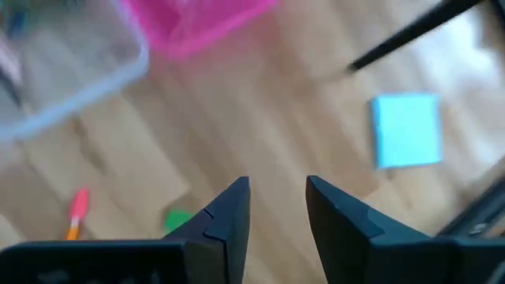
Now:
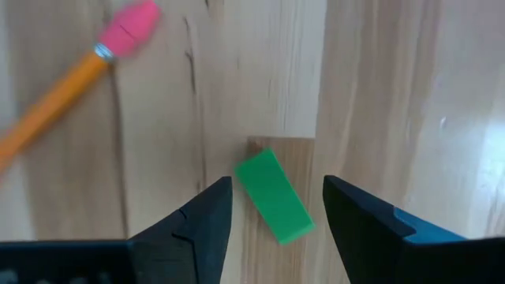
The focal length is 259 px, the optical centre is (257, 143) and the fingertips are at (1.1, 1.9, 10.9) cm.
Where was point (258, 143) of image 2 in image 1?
[167, 207]
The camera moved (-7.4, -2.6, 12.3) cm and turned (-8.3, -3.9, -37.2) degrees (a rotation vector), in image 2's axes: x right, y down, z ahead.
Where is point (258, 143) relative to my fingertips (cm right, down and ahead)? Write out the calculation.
In image 1: (167, 207)
Lens distortion: small
With the camera's turn undone = (167, 207) rotated by (8.3, 3.9, 37.2) degrees = (178, 111)
Disparity in x = 178 - 258 = -80 px
Pixels from centre = 178 - 257 = -79 px
Depth = (focal length × move right - pixels from centre × move ahead) / disparity = (259 × (-7.4) - (-79) × 12.3) / (-80) = (-1916.6 - (-971.7)) / (-80) = -944.9 / (-80) = 11.8 cm
Right of the camera = (x - centre x) × depth / focal length = (258 - 257) × 11.8 / 259 = 0.0 cm
Down from the camera = (y - centre y) × depth / focal length = (143 - 143) × 11.8 / 259 = 0.0 cm
From the fingertips = (right, down, depth) - fingertips = (0.0, 0.0, 11.8) - (1.1, 1.9, 10.9) = (-1.1, -1.9, 0.9) cm
Would closing now pinch that exact spot? maybe
